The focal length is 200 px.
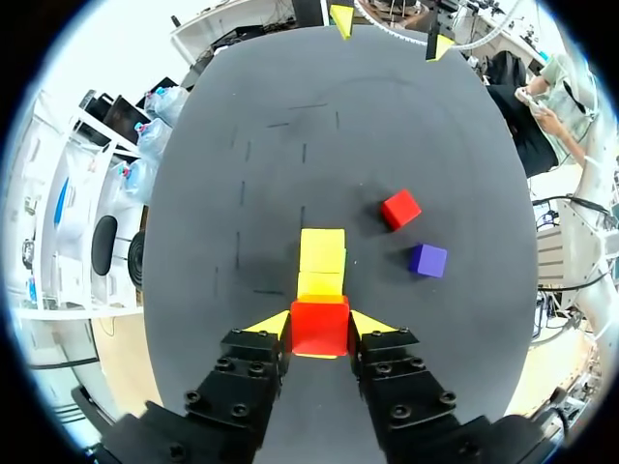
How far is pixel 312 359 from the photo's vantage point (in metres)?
0.211

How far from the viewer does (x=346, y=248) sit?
0.228 m

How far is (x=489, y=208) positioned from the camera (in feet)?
0.691

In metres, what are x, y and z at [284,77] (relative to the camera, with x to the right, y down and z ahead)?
(-0.063, -0.295, 0.291)

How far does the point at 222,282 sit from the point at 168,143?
319 mm

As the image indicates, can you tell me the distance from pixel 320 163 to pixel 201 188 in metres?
0.183

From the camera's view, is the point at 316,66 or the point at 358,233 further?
the point at 316,66

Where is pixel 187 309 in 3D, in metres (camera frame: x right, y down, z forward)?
(-0.194, 0.108, 0.241)

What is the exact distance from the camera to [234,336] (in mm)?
82

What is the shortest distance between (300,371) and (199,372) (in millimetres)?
168

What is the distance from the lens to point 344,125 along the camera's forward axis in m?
0.256

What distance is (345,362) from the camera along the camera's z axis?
206mm

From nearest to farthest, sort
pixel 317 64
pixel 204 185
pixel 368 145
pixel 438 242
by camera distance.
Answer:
pixel 438 242, pixel 368 145, pixel 204 185, pixel 317 64

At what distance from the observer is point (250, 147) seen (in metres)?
0.269

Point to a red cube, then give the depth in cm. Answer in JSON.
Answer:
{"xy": [319, 327], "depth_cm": 10.4}

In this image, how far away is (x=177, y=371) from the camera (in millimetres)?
226

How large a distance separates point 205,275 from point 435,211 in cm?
31.3

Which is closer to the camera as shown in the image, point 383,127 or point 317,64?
point 383,127
